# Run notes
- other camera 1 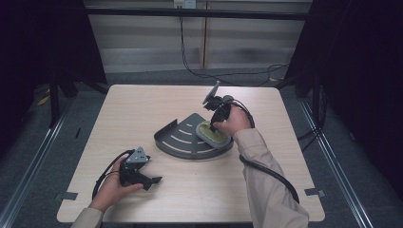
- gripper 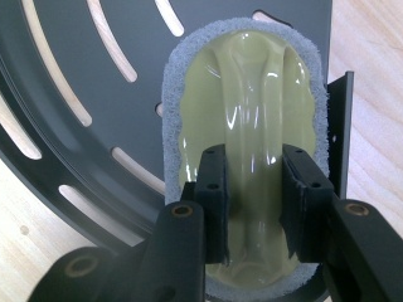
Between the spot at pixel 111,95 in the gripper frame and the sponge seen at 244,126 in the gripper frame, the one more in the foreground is the sponge seen at 244,126 in the gripper frame.
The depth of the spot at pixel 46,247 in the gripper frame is 19.3 cm.
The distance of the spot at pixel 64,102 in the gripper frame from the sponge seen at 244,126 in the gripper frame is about 13.7 cm.
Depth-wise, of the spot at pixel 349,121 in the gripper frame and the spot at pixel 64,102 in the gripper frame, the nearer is the spot at pixel 349,121 in the gripper frame.
